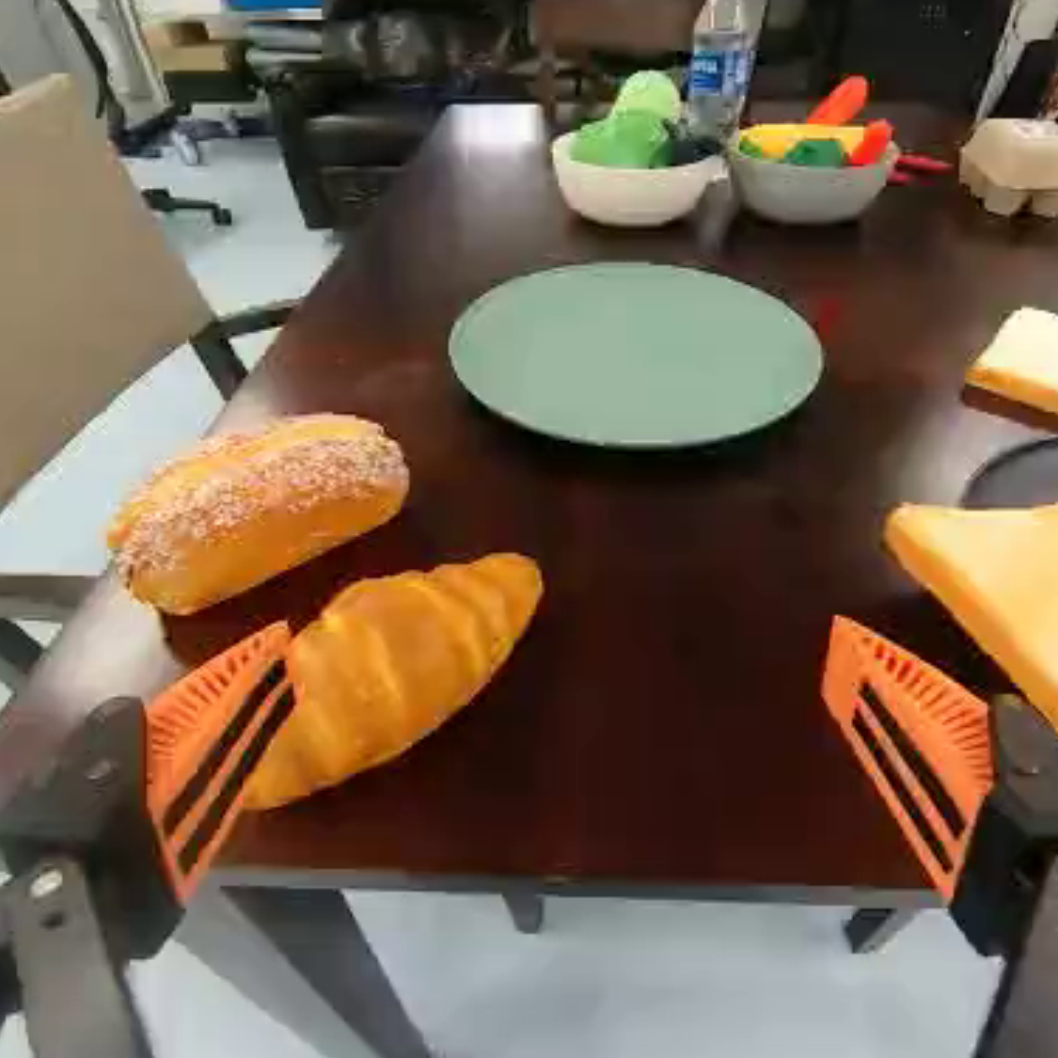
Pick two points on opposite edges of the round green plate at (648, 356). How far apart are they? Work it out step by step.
Real size ≈ 25.0 cm
Edges: (450, 356), (822, 356)
Size in pixels = 822 - 450 = 372 px
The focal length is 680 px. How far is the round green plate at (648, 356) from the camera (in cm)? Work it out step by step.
Depth = focal length * real size / size in pixels = 680 * 25.0 / 372 = 45.7 cm
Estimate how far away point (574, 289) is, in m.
0.536
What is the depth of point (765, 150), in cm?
66.5
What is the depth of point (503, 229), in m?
0.663
